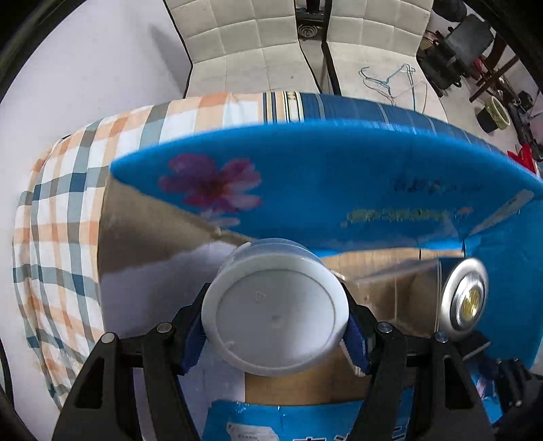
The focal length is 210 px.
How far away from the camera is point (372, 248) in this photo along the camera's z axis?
0.146 metres

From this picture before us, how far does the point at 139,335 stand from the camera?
7.8 centimetres

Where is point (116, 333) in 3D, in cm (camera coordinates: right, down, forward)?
(-7.3, 4.9, 6.5)

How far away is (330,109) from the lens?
0.536 feet

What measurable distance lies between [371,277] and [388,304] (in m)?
0.029

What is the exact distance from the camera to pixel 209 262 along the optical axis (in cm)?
12.7

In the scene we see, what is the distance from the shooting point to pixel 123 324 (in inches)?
2.76

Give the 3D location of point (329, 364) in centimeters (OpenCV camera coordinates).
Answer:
(4.8, 11.8, 14.5)

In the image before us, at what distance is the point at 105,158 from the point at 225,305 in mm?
242

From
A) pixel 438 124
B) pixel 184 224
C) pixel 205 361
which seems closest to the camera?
pixel 184 224

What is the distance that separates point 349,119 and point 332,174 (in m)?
0.122

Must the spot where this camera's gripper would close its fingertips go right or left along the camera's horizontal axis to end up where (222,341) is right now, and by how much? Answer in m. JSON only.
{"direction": "left", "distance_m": 0.023}

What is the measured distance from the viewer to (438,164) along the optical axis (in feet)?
0.208

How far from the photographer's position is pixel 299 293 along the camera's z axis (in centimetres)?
8.3

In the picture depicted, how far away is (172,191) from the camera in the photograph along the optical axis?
8.2 centimetres

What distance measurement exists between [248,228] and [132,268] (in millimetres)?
67

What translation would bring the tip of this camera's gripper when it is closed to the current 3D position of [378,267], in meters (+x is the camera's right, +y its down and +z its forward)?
(0.083, -0.003, 0.017)

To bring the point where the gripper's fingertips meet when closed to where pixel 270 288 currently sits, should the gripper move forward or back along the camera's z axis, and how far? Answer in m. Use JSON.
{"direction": "back", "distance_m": 0.047}

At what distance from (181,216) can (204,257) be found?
3.4cm

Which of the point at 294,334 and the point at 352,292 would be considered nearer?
the point at 294,334

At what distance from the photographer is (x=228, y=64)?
50.4cm

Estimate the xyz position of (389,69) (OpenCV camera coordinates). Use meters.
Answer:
(0.377, -0.517, 0.449)

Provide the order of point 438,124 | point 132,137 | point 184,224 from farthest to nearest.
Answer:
point 132,137 → point 438,124 → point 184,224

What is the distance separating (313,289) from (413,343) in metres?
0.052

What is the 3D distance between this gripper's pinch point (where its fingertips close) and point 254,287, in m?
0.049

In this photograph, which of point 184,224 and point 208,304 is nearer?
point 208,304

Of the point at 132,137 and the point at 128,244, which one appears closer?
the point at 128,244
